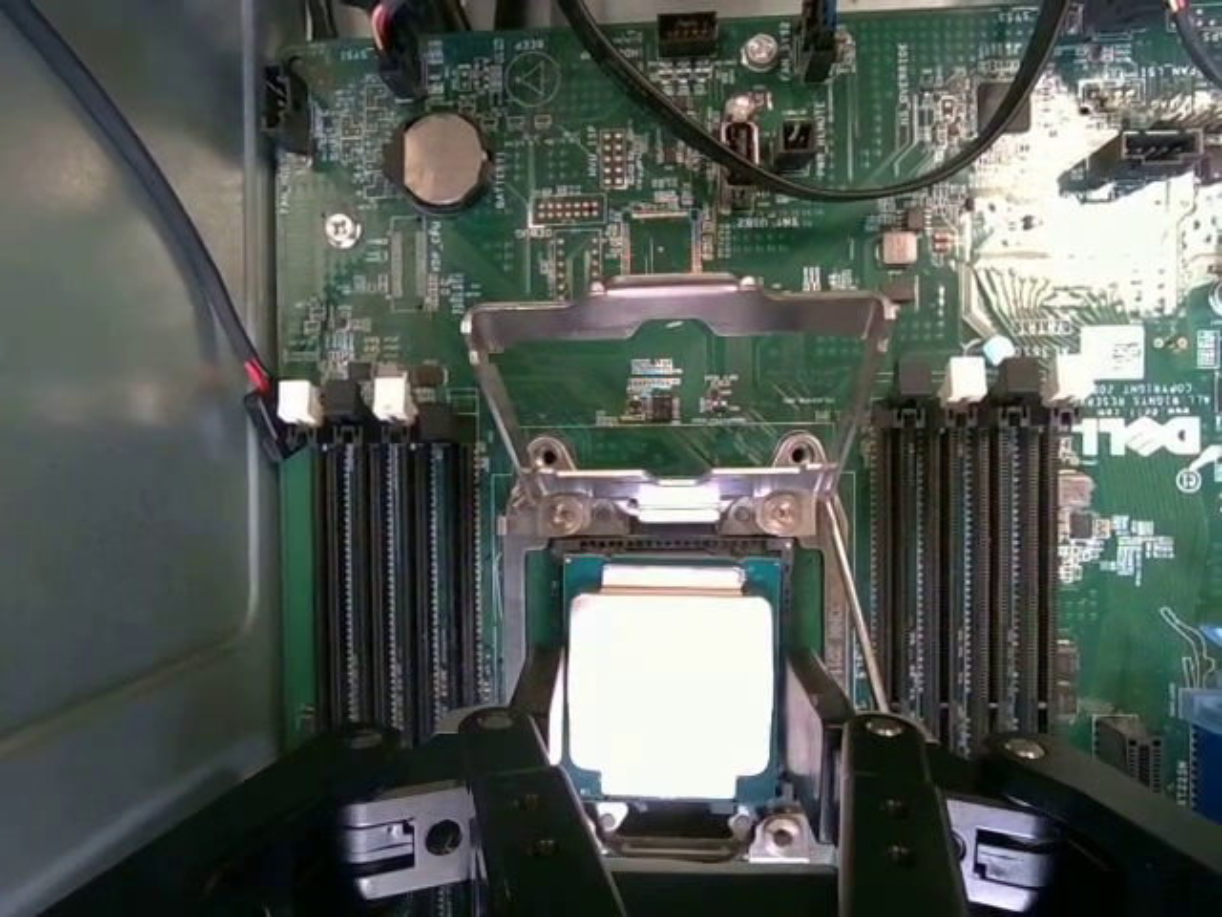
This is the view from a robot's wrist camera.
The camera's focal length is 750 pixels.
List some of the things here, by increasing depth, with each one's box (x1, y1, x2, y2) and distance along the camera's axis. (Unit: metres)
black cable: [0, 0, 271, 392]; 0.145 m
black memory slot: [1014, 418, 1044, 732]; 0.158 m
black memory slot: [989, 409, 1022, 730]; 0.160 m
black memory slot: [962, 416, 999, 753]; 0.161 m
black memory slot: [918, 411, 953, 743]; 0.162 m
green motherboard: [277, 8, 1222, 804]; 0.162 m
black memory slot: [871, 409, 897, 701]; 0.163 m
black memory slot: [405, 447, 437, 745]; 0.169 m
black memory slot: [369, 443, 409, 732]; 0.171 m
black memory slot: [445, 445, 481, 707]; 0.171 m
black memory slot: [311, 447, 346, 730]; 0.171 m

